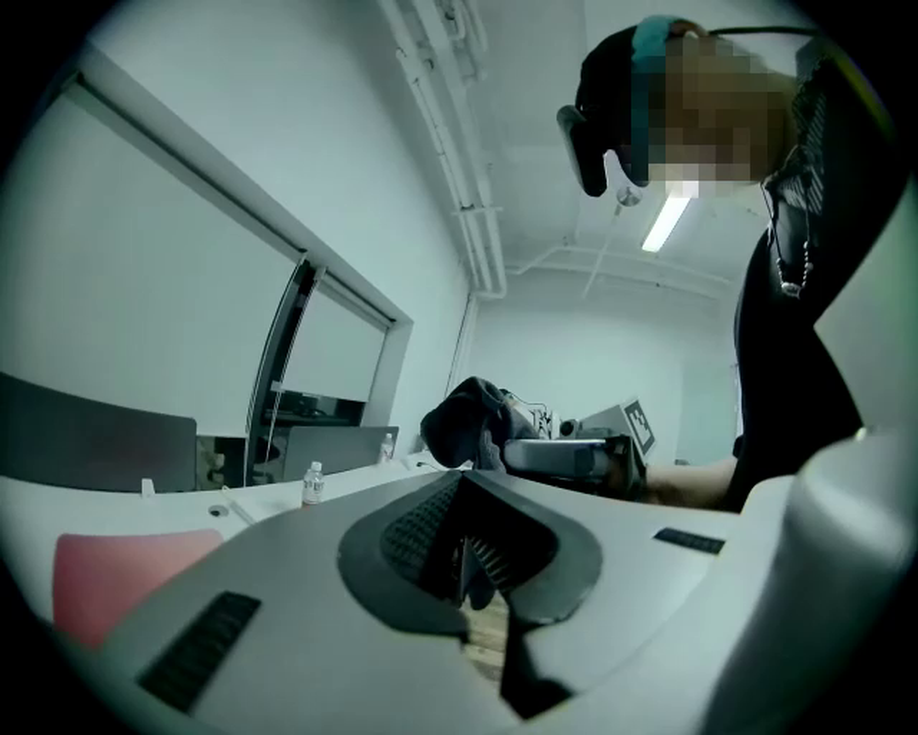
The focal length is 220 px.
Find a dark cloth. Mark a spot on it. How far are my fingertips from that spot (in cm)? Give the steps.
Where the fingertips would meet: at (472, 466), depth: about 11.0 cm
Dark cloth: at (474, 422), depth: about 17.5 cm
Forward = object depth - fingertip depth = 17.5 - 11.0 = 6.5 cm
Right of the fingertips: about 0.5 cm
Down from the fingertips: about -0.7 cm
Total distance = sqrt(forward^2 + right^2 + down^2) = sqrt(6.5^2 + 0.5^2 + (-0.7)^2) = 6.6 cm
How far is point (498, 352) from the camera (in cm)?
275.9
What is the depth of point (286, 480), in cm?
66.9
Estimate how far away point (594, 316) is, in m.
2.57
